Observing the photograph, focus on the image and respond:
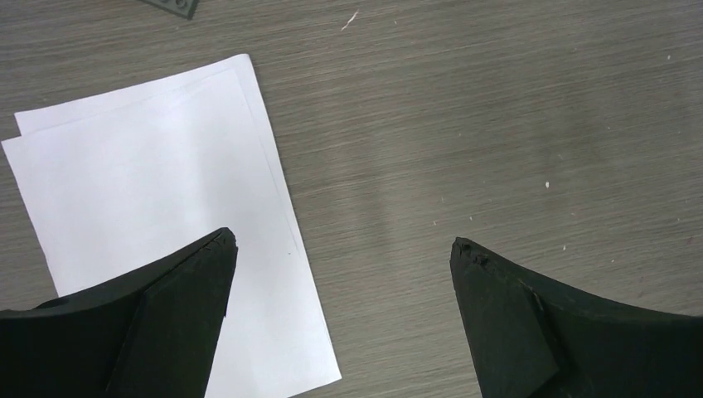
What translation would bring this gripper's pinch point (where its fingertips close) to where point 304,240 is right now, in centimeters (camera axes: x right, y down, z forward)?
(-3.9, 1.9, 17.7)

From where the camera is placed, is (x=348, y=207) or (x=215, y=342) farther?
(x=348, y=207)

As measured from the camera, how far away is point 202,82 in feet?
1.058

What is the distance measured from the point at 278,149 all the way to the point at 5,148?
0.240 metres

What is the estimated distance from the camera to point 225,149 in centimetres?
32.2

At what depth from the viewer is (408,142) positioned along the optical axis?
0.332 metres

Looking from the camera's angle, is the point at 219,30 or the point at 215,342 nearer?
the point at 215,342

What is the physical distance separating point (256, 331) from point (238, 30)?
0.275m

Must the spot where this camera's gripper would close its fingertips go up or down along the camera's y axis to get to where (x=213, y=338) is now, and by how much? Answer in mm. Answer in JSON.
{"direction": "down", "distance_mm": 30}

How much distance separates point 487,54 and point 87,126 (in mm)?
373

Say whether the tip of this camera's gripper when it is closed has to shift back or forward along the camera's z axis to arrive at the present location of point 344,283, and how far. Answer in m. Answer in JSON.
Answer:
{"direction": "forward", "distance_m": 0.178}

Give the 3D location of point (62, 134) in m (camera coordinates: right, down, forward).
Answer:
(-0.258, -0.058, 0.316)

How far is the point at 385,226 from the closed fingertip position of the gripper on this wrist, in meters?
0.184

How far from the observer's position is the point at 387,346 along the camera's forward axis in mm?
329

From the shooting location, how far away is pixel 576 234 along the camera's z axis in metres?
0.338

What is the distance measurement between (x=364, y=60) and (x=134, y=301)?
0.986 ft

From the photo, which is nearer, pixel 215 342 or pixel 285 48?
pixel 215 342

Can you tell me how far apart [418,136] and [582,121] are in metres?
0.160

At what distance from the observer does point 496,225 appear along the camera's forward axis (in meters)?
0.335

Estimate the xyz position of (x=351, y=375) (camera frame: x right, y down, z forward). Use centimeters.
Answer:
(0.0, 16.1, 32.7)

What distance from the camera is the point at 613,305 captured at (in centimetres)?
7.9

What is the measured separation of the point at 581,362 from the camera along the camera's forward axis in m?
0.067

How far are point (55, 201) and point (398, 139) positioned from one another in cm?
31.2

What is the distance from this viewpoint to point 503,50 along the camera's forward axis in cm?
33.8

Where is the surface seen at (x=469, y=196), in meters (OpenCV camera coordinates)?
(0.110, -0.003, 0.334)
